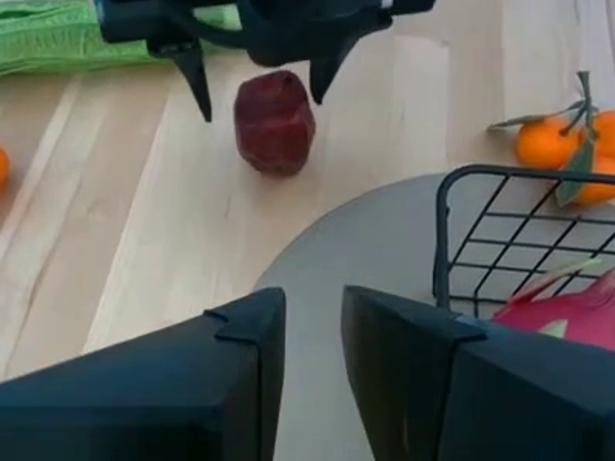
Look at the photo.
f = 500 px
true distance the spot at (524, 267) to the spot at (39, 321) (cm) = 34
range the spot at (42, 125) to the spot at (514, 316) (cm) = 38
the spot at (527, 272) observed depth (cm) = 34
